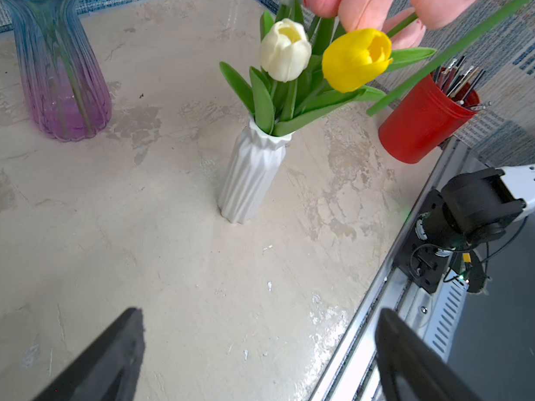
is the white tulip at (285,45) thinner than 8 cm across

yes

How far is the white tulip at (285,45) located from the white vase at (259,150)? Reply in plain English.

Measured point to point, the white tulip at (285,45) and the white vase at (259,150) are 14.0 cm apart.

